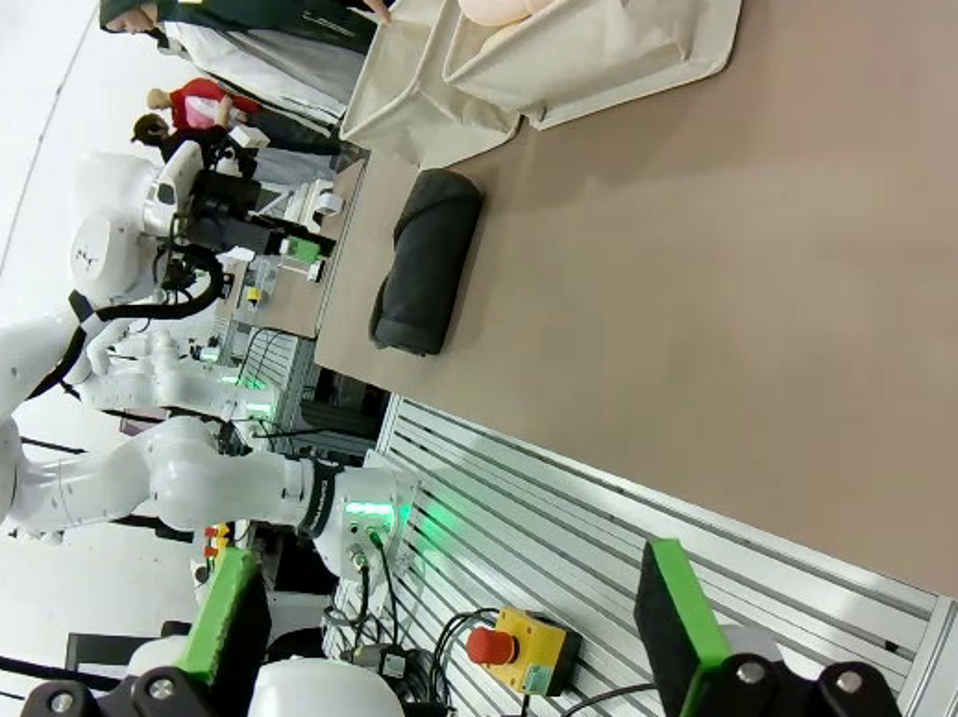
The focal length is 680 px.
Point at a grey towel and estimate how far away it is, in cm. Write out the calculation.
Pixel: (428, 265)
Endpoints: (401, 350), (451, 172)
Span in the image = √((451 - 401)² + (350 - 172)²) = 185 px
Actual span ≈ 20.9 cm
Distance from the camera = focal length × actual span / span in the image = 680 × 20.9 / 185 = 76.8 cm
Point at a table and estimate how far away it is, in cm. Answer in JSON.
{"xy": [751, 311], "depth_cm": 38.8}
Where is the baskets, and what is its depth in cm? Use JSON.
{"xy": [566, 36], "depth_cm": 46.5}
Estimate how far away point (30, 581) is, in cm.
337.7
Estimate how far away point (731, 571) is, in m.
0.516
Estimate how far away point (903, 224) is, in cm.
30.0
